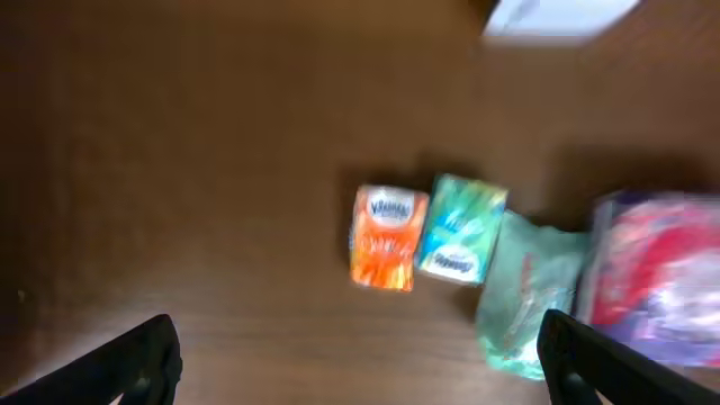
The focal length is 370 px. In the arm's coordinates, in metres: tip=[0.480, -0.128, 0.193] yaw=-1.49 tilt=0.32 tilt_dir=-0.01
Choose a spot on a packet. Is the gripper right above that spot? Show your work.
Packet: at (390, 207)
Spot straight below the gripper: (352, 215)
Error right in the picture ≈ 0.028 m
Error up in the picture ≈ 0.007 m
Picture right, in the arm's axes = (cos(yaw), sin(yaw)) = (cos(-1.49), sin(-1.49)) = (0.081, -0.997)
Picture up, in the arm's axes = (-sin(yaw), cos(yaw)) = (0.997, 0.081)
Move = error right · picture right + error up · picture up = 0.028 · (0.081, -0.997) + 0.007 · (0.997, 0.081) = (0.009, -0.027) m
Target = tip + move = (0.480, -0.128) + (0.009, -0.027) = (0.489, -0.155) m
Length of the move = √(0.009² + (-0.027)²) = 0.028 m
Lined up (within 0.02 m)? 0.028 ≥ 0.02, so no
